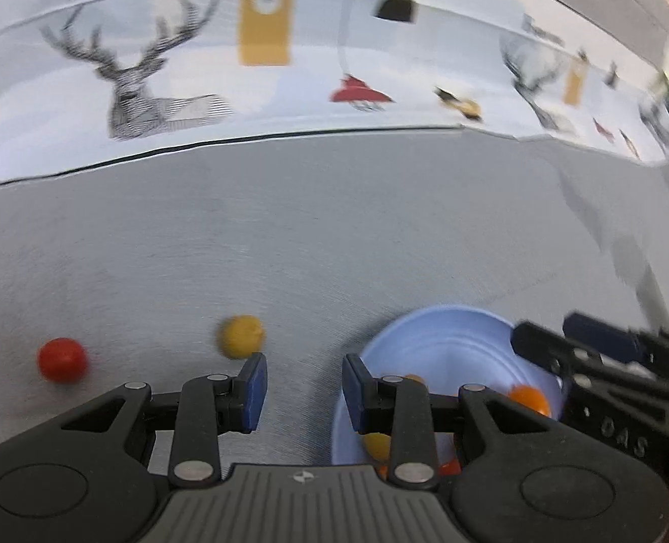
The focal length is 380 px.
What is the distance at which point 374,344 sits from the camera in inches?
9.26

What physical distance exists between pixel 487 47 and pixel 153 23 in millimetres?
475

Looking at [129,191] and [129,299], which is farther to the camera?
[129,191]

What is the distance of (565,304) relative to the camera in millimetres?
342

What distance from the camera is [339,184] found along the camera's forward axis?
33.1cm

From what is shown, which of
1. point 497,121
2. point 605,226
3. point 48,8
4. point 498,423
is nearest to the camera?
point 498,423

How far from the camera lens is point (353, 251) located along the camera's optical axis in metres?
0.300

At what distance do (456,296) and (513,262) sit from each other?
0.089 meters

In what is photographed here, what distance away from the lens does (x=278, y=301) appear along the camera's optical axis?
0.264m

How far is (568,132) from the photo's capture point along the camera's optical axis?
0.560 metres

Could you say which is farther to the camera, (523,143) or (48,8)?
(523,143)

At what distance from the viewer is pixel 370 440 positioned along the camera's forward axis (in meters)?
0.214

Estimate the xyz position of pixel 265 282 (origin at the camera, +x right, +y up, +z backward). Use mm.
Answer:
(-50, -8, -268)

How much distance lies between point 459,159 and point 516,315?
18.6 centimetres

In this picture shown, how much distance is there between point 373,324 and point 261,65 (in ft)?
1.050

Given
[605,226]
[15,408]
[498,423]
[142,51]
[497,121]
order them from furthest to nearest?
1. [497,121]
2. [605,226]
3. [142,51]
4. [15,408]
5. [498,423]

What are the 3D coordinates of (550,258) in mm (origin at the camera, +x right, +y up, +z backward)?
(240, 14, -367)

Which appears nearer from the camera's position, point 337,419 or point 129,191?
point 337,419

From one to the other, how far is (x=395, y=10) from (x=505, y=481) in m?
0.513

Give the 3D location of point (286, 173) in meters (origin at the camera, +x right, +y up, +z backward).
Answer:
(-0.041, 0.086, -0.321)

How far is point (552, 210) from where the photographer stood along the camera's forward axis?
1.332 ft

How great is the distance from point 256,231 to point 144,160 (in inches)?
4.92

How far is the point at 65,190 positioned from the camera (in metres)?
0.252
